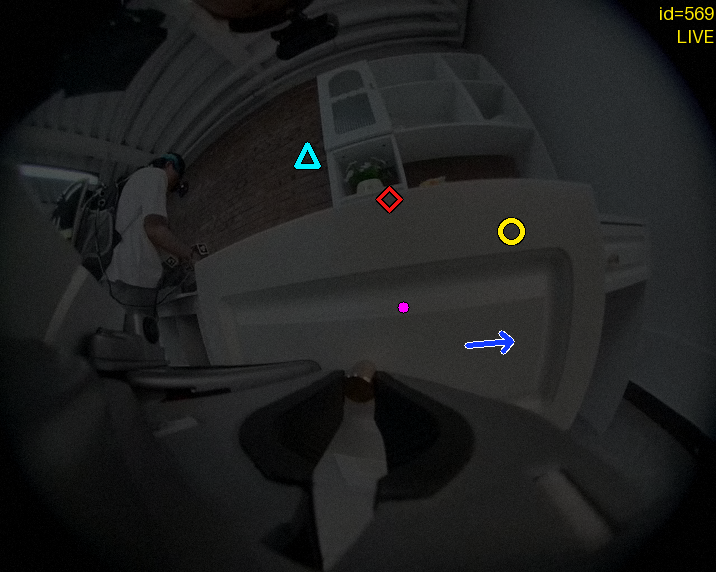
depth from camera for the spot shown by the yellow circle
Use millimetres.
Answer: about 80 mm
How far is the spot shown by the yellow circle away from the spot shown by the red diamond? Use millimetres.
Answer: about 79 mm
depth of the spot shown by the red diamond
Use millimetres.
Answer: about 98 mm
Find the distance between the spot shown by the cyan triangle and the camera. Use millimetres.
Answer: about 958 mm
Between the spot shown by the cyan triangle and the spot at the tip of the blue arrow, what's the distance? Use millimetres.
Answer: about 1359 mm
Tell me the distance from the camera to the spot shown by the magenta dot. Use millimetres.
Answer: about 104 mm
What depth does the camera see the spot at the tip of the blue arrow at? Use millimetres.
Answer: about 85 mm
